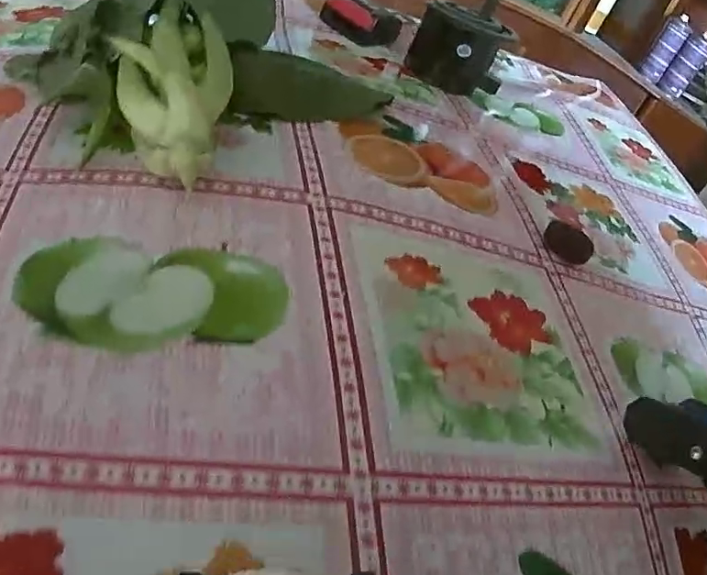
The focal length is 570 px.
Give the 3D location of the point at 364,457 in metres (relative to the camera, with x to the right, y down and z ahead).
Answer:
(0.004, 0.048, 0.155)

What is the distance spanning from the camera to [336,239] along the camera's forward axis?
0.219 metres

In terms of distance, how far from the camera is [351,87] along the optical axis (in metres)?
0.304

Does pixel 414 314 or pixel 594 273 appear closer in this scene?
pixel 414 314

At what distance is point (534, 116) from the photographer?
0.430m

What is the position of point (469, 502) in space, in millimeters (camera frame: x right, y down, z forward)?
(36, 62, 158)

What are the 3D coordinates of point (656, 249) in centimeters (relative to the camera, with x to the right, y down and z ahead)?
(20.7, -3.8, 35.0)

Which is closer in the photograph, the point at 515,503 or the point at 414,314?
the point at 515,503

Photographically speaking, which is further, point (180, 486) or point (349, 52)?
point (349, 52)

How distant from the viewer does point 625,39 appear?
1.322 m

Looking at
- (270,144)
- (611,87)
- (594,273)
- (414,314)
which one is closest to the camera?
(414,314)

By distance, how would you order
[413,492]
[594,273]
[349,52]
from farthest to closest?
[349,52]
[594,273]
[413,492]

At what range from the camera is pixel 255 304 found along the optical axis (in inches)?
7.08

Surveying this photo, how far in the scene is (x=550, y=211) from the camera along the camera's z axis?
12.56 inches

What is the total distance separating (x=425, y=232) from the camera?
247mm

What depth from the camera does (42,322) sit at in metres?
0.148

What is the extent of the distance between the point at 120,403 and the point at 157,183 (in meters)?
0.101

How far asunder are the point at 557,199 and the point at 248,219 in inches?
8.36

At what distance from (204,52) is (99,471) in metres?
0.188

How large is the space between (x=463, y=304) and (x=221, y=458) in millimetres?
120

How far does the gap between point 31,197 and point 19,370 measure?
8.1 cm

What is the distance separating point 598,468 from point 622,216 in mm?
230

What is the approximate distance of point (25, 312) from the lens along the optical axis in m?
0.148
